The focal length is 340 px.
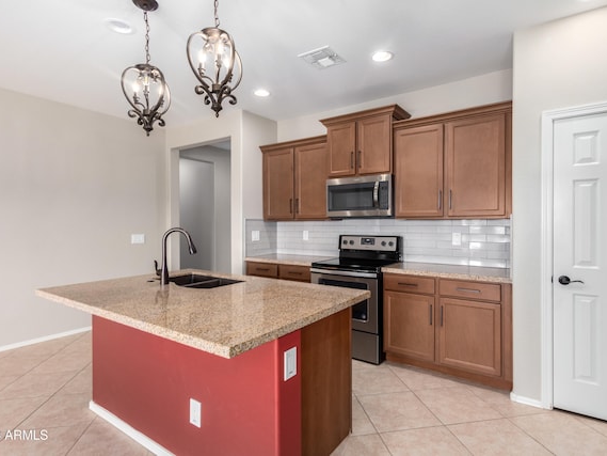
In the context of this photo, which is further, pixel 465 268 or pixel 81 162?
pixel 81 162

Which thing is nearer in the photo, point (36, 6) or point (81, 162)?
point (36, 6)

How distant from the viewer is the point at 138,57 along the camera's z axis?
2783 mm

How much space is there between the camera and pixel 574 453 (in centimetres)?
186

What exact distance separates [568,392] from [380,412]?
1.25 m

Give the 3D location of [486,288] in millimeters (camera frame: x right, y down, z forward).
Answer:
(1392, 460, 2561)

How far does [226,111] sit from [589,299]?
153 inches

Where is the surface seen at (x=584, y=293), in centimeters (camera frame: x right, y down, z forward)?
(181, 42, 216)

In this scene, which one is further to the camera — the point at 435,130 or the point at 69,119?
the point at 69,119

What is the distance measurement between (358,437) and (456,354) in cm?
113

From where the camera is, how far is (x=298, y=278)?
363 cm

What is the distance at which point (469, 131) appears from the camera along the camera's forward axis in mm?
2855

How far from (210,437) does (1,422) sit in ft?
5.32

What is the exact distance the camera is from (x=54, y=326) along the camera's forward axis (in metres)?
3.89

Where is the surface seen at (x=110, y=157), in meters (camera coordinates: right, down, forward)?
(-2.37, -0.87, 4.29)

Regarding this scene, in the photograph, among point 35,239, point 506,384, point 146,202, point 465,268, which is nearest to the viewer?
point 506,384

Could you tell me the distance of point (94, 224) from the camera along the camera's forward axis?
414 centimetres

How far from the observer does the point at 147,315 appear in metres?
1.50

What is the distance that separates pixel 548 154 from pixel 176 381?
8.80 feet

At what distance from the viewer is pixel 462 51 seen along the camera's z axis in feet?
8.74

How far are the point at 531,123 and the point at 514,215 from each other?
2.09 ft

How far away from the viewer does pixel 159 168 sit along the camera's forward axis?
4814 mm

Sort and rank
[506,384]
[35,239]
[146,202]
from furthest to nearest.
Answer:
1. [146,202]
2. [35,239]
3. [506,384]
